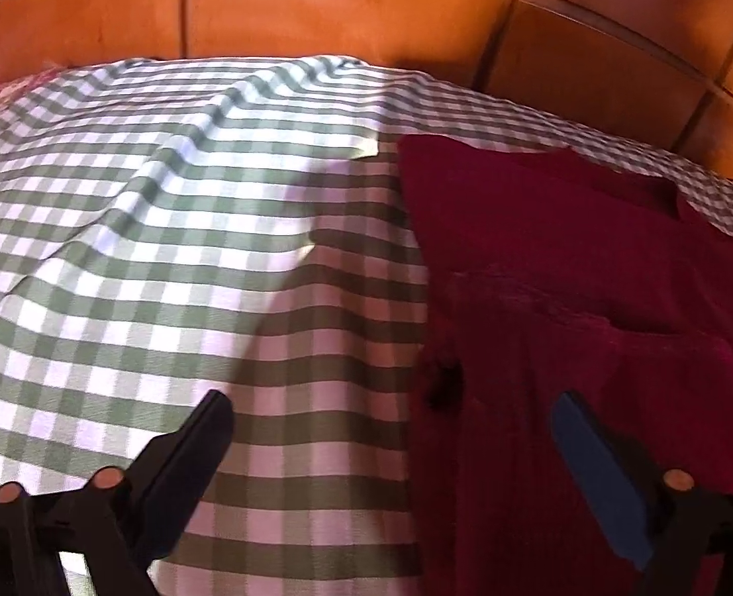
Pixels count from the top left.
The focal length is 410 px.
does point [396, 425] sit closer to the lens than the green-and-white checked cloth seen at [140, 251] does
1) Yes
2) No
1) Yes
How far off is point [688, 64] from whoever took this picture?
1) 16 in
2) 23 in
1) 16 in
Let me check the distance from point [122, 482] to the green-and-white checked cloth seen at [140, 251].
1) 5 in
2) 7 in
2) 7 in
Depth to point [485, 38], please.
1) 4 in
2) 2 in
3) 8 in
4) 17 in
4) 17 in
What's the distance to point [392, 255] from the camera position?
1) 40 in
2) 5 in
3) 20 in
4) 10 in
4) 10 in
